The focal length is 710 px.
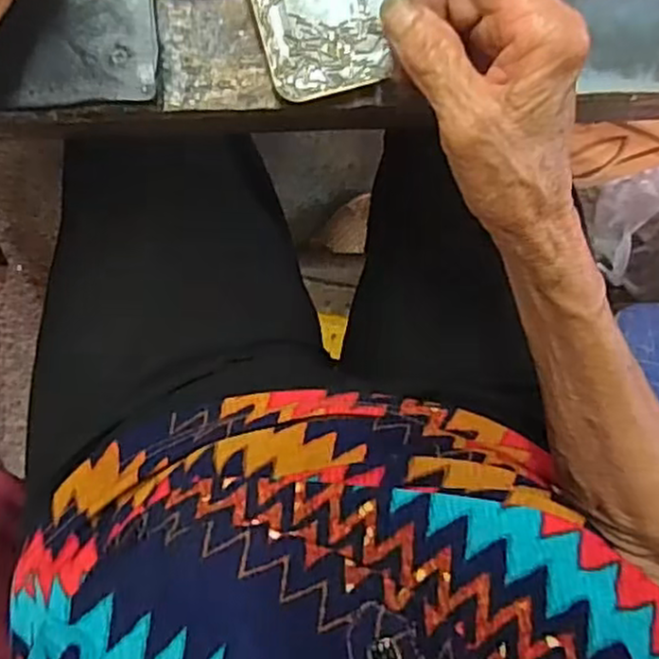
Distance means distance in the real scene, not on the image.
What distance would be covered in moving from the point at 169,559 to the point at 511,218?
187 mm

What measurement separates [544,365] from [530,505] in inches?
2.43

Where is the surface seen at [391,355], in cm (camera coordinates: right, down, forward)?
(4.0, 1.5, 46.1)

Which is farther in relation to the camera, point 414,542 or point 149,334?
point 149,334

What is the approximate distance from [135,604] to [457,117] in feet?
0.710

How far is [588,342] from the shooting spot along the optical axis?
0.292 meters

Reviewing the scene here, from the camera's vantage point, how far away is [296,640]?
10.34 inches

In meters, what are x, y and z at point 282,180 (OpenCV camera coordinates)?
(-0.071, -0.224, 1.036)

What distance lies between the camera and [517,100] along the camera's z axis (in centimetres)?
24.0

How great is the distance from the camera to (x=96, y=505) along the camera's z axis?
1.243 ft

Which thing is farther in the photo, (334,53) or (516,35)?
(334,53)

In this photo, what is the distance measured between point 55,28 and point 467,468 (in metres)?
0.269

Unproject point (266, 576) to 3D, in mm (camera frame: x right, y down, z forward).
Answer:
(-25, 93, 282)

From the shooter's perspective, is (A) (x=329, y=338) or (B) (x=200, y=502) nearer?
(B) (x=200, y=502)

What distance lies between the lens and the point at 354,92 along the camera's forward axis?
0.312 meters

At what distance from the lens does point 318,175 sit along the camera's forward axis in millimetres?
1028

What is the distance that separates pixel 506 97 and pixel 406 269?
0.232 metres

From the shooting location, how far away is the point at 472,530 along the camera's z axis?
29.6cm

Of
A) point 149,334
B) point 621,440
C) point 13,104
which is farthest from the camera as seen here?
point 149,334

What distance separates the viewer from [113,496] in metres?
0.377

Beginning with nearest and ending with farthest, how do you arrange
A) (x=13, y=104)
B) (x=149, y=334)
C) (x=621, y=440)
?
(x=13, y=104) → (x=621, y=440) → (x=149, y=334)

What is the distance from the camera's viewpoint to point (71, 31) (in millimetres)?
284

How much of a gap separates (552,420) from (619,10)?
19.5 centimetres
